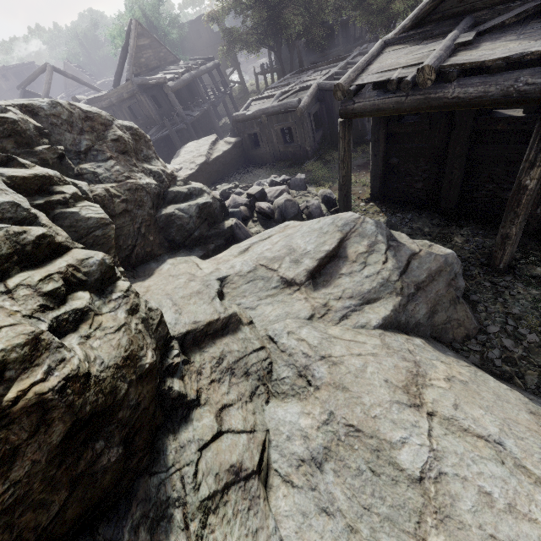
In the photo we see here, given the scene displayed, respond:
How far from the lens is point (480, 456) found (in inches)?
136

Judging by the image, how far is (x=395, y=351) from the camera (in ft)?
16.0

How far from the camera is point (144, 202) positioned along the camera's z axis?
7316mm

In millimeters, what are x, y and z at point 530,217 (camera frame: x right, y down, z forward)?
(7181, -1460, 7473)

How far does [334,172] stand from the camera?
44.9ft

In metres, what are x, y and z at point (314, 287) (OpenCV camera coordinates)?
(1.02, 0.40, 6.32)

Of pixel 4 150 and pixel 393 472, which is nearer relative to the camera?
pixel 393 472

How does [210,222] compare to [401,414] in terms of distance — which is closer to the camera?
[401,414]

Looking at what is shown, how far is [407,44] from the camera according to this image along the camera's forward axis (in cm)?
734

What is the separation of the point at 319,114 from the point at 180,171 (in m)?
8.45

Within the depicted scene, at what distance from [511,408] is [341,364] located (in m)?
2.69

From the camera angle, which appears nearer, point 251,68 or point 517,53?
point 517,53

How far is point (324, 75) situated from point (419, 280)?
14.5 metres

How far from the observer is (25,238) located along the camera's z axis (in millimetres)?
3027

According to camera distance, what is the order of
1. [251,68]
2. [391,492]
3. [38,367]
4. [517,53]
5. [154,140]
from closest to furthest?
[38,367] < [391,492] < [517,53] < [154,140] < [251,68]

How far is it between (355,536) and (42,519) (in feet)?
10.2

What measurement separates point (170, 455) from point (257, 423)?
1285mm

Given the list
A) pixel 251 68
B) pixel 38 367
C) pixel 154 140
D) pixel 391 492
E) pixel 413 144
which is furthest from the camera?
pixel 251 68

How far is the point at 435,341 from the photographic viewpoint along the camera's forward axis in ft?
19.6

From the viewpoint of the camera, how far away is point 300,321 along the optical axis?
550cm

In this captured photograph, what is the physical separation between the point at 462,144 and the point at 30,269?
9960 millimetres

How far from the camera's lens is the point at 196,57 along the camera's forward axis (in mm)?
26062

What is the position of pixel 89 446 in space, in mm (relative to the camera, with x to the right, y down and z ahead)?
(-1633, 1587, 2436)
